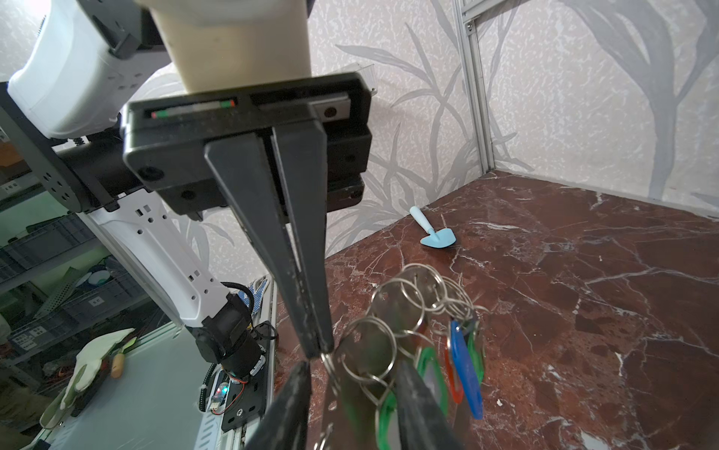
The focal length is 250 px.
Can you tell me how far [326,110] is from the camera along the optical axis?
0.394 feet

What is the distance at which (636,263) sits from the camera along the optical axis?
0.359m

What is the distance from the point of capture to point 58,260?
1.631 metres

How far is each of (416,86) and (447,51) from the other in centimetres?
11.7

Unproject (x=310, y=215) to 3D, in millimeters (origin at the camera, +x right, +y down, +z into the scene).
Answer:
(-15, -4, 94)

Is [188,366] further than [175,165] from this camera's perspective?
Yes

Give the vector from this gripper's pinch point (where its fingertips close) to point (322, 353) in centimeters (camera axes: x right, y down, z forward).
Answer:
(-0.9, -0.9, -0.5)

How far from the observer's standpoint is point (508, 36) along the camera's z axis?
23.14 inches

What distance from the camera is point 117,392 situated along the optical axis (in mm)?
580

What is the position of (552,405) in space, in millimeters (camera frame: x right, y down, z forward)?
(216, 178, 269)

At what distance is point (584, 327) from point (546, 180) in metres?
0.421

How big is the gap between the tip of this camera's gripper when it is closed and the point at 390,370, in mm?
17

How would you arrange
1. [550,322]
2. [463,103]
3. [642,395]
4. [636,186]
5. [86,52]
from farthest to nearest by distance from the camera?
[463,103], [636,186], [550,322], [642,395], [86,52]

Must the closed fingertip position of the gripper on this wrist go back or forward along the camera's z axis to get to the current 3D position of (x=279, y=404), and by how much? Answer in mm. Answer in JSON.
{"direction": "back", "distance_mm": 24}

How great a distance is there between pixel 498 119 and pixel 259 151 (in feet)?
2.661

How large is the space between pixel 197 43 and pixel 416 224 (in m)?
0.640

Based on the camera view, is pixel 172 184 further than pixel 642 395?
No

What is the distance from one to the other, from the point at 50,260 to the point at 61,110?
219.7cm

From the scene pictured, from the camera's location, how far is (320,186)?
97 mm

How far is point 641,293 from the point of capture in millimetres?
324

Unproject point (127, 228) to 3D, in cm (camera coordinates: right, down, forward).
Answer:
(-26.9, 0.2, 30.5)

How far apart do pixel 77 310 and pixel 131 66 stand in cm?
240.6

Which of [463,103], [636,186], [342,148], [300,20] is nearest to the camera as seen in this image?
[300,20]

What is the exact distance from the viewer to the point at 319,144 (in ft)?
0.324

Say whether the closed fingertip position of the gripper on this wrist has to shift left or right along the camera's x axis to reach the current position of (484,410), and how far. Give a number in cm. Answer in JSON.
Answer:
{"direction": "right", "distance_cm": 15.4}

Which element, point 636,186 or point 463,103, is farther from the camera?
point 463,103

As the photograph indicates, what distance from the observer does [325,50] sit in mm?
624
